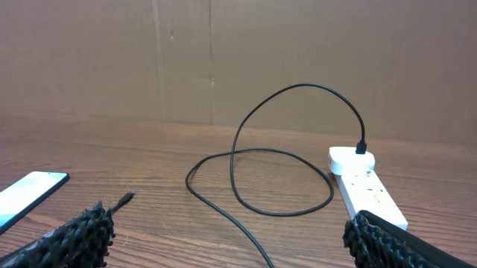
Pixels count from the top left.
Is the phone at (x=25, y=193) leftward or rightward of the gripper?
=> left
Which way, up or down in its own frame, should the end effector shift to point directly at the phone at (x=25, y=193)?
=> down
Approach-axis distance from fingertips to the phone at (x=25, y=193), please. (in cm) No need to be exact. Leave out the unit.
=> 23
